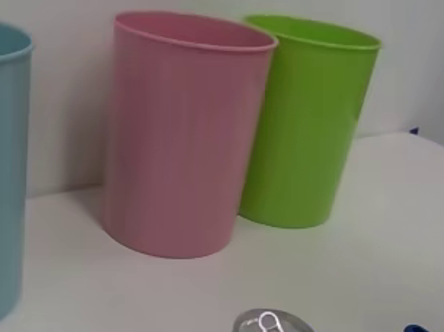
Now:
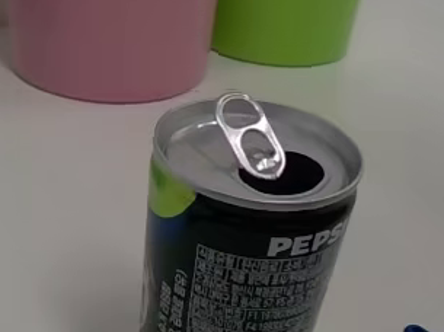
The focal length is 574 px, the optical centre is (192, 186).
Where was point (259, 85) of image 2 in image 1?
[270, 243]
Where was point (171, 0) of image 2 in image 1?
[216, 197]
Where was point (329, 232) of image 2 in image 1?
out of view
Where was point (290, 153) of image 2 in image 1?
out of view
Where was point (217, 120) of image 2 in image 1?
[258, 322]
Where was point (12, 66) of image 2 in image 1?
[103, 224]
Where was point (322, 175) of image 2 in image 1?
out of view
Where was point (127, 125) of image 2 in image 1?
[185, 276]
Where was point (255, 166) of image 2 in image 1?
out of view
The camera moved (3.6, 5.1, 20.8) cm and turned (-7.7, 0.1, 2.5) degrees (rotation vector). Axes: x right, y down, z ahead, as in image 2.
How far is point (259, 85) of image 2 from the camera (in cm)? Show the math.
In image 1: (270, 243)
Lens distortion: small
With the camera's turn undone = (270, 243) rotated by (7.7, -0.1, -2.5) degrees = (269, 162)
Shift in y = 162 − 85 = 77 px
Pixels from centre = 162 − 186 = -24 px
Depth = (focal length × move down − pixels from centre × move ahead) ÷ shift = (574 × 5.1 − (-24) × 20.8) ÷ 77 = (2927.4 − (-499.2)) ÷ 77 = 3426.6 ÷ 77 = 44.5 cm
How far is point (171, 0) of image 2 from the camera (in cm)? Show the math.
In image 1: (216, 197)
Lens distortion: small
With the camera's turn undone = (216, 197) rotated by (7.7, -0.1, -2.5) degrees = (214, 119)
Shift in y = 119 − 0 = 119 px
Pixels from centre = 119 − 186 = -67 px
Depth = (focal length × move down − pixels from centre × move ahead) ÷ shift = (574 × 5.1 − (-67) × 20.8) ÷ 119 = (2927.4 − (-1393.6)) ÷ 119 = 4321 ÷ 119 = 36.3 cm
